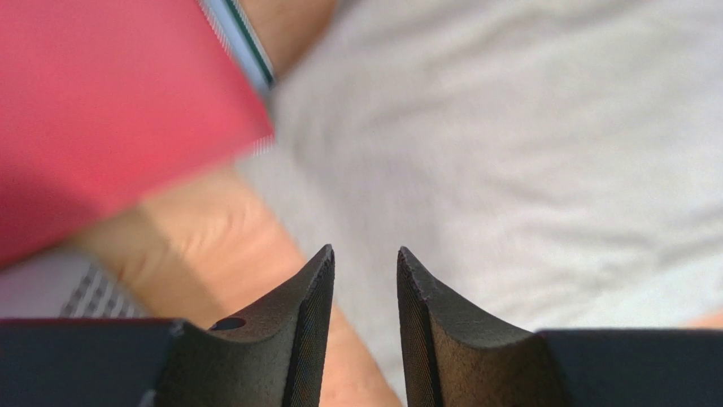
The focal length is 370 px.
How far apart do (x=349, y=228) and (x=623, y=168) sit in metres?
0.21

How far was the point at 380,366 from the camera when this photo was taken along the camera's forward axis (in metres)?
0.34

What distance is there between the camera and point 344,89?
0.23 m

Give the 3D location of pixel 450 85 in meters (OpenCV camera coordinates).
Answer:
(0.054, -0.078, 0.234)

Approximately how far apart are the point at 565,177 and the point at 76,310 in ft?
1.07

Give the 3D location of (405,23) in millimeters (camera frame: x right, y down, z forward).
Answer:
(23, -108, 215)

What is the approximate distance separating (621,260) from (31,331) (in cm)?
38.6

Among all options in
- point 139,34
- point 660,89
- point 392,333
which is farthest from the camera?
point 392,333

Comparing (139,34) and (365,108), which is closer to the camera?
(139,34)

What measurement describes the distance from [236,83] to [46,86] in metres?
0.09

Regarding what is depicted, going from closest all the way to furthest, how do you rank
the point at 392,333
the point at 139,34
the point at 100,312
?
the point at 139,34, the point at 100,312, the point at 392,333

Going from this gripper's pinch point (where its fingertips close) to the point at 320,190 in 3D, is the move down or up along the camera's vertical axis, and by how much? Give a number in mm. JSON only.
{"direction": "up", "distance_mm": 31}

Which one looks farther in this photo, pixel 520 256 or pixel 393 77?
pixel 520 256

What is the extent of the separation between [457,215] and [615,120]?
130 mm

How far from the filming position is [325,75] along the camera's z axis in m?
0.22

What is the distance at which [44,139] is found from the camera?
0.605 feet

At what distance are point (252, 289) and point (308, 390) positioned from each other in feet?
0.74

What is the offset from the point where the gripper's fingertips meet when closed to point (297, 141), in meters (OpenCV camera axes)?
(-0.044, -0.062, 0.090)

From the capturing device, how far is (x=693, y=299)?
356 mm

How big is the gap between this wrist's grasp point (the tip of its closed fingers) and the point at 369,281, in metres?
0.15

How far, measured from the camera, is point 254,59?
0.21 metres

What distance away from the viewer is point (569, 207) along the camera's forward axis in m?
0.29

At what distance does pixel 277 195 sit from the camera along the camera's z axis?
0.26m

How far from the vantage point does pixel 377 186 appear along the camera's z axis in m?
0.26

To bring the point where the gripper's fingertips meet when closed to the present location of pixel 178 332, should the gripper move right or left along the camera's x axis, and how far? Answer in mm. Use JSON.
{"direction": "left", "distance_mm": 16}

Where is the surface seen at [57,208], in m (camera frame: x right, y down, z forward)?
(-0.181, 0.001, 0.213)

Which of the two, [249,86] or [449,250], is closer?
[249,86]
